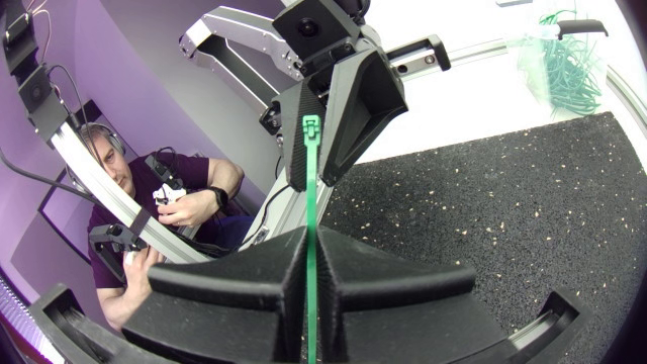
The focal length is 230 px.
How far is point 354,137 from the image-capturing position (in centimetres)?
13.6

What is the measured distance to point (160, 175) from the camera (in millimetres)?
512

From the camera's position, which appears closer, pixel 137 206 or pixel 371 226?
pixel 137 206

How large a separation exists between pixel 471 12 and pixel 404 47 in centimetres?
57.1

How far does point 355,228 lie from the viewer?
13.52 inches

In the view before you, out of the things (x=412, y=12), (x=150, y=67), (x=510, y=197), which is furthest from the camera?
(x=150, y=67)

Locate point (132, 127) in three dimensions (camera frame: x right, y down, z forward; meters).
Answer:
(-1.326, -0.313, 1.278)

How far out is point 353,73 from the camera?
11.8 centimetres

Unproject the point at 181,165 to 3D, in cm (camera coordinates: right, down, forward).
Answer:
(-44.8, -1.8, 68.6)

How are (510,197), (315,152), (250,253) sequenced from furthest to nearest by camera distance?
(510,197) > (315,152) > (250,253)

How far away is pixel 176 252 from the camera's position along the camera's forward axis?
0.759 ft

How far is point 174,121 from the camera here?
47.32 inches

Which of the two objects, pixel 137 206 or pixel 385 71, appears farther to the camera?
pixel 137 206

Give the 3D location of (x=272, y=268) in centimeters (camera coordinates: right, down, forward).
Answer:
(-1.0, 2.3, 5.0)

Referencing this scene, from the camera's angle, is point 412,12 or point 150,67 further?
point 150,67

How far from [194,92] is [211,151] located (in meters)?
0.38

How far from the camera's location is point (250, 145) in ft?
4.79

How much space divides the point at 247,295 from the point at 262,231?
48.2 cm

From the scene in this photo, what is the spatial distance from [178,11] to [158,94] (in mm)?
591

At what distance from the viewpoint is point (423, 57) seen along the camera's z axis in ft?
0.40

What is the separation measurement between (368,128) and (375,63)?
4.3 centimetres

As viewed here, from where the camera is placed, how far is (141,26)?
0.89 m

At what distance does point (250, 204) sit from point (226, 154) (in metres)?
0.45
